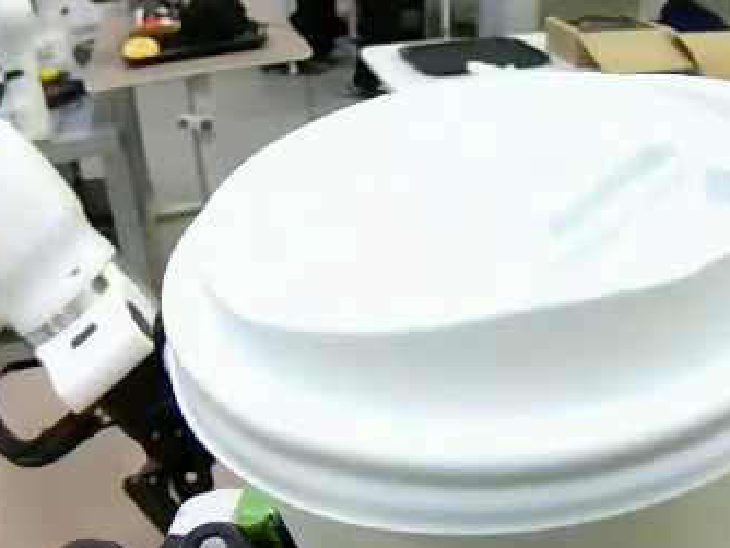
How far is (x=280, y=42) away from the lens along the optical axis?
6.904 feet

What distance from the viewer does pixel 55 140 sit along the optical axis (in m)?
2.019

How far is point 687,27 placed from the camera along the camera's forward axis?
5.900ft

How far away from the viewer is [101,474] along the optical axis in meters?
0.763

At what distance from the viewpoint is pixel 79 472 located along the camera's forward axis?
767 mm

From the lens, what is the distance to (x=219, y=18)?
2.000m

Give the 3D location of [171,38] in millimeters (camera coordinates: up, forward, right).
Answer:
(622, 2060, -537)

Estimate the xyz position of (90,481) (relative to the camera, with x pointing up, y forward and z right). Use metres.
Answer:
(-0.208, 0.755, -0.278)

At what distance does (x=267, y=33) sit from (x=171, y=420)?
1.840 metres

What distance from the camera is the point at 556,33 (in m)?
1.843

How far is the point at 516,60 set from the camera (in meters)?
1.810

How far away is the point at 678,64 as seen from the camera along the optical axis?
168.2 cm

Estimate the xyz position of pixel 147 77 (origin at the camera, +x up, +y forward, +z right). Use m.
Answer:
(0.483, 1.940, -0.561)
